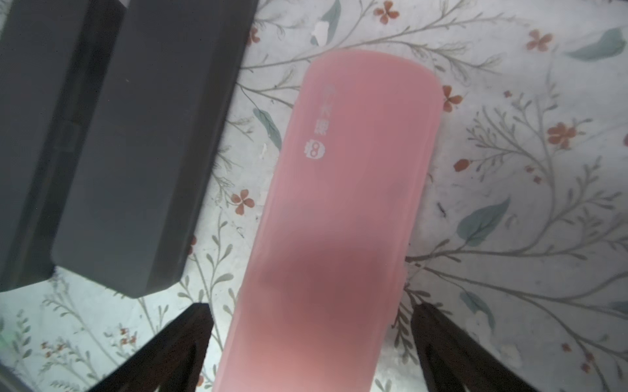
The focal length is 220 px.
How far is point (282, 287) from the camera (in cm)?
11.8
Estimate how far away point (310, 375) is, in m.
0.114
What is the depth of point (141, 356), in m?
0.066
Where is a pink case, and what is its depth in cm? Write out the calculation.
Location: (325, 275)
Edges: (263, 212), (404, 253)
Span in the image = √((404 − 263)² + (253 − 212)²) = 147 px
Physical span ≈ 7.9 cm
Depth = focal length × physical span / span in the image = 220 × 7.9 / 147 = 11.8 cm
